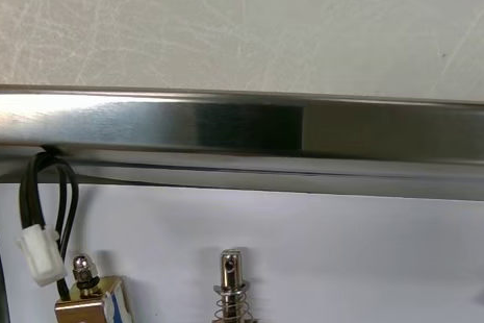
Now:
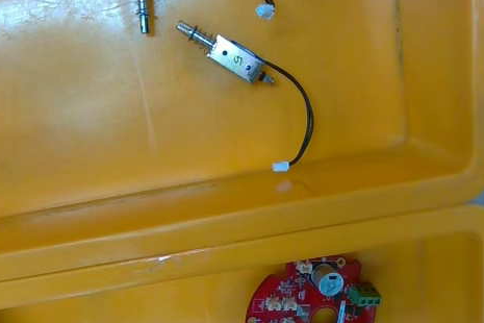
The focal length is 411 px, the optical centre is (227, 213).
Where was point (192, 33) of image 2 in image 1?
out of view
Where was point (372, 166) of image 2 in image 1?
out of view
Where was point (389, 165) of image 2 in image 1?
out of view
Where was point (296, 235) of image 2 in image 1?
out of view
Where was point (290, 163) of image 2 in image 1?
out of view
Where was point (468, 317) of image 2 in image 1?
out of view
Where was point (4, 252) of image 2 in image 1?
out of view
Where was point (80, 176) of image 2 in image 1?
out of view
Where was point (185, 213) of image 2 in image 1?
out of view
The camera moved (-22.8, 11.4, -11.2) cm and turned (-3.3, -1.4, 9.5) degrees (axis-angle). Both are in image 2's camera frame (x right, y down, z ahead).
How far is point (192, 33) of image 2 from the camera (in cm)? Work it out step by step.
Same point in image 1: out of view, so can't triangulate
Depth ≈ 22.7 cm
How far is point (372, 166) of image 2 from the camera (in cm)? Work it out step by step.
Same point in image 1: out of view, so can't triangulate
Depth ≈ 22.6 cm
